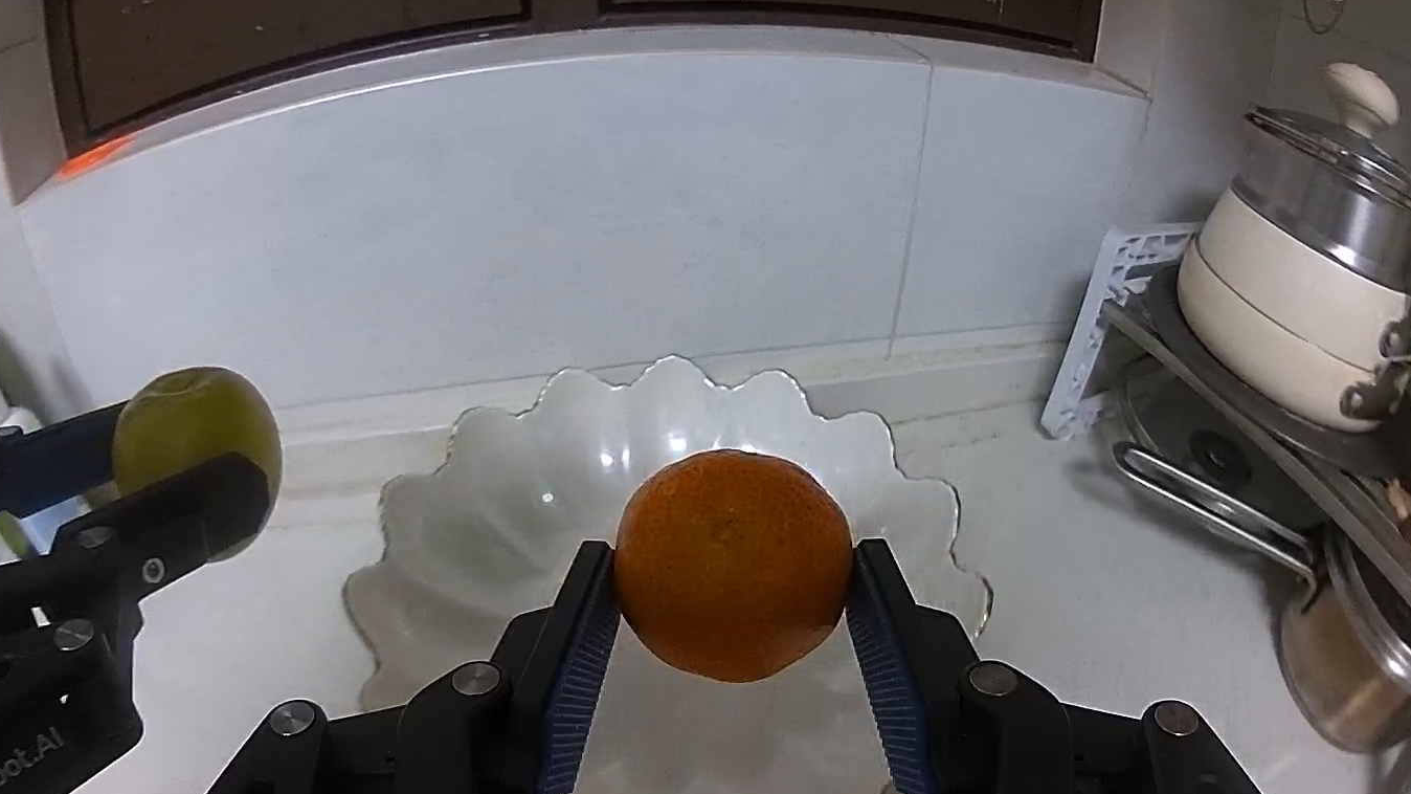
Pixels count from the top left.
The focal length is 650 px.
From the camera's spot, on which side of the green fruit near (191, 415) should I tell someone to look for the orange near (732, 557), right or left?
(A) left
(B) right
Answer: B
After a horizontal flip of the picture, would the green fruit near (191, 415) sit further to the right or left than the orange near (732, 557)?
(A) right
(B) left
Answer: A
